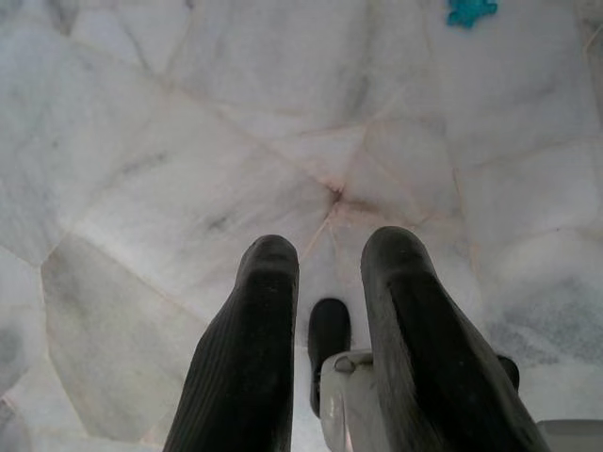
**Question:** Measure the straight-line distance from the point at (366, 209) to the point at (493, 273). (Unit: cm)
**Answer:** 24.8 centimetres.

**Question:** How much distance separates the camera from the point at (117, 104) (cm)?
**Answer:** 69.2 centimetres.

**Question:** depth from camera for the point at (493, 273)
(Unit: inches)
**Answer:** 26.2 inches.

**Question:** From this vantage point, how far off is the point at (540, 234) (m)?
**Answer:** 0.671 metres.

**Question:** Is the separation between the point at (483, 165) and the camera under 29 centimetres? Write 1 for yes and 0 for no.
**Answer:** 0

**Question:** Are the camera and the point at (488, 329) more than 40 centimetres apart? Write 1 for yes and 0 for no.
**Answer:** 1

